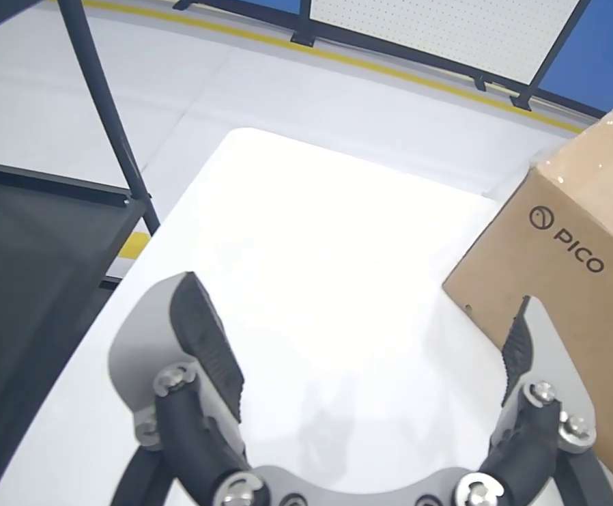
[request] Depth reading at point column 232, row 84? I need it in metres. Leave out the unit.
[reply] 1.67
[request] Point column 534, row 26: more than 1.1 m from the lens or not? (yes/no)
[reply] Yes
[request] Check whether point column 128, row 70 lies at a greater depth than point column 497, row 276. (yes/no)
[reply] Yes
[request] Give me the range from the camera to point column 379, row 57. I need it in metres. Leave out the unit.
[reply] 2.06
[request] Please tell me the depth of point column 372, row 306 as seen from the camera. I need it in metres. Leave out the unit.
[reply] 0.32
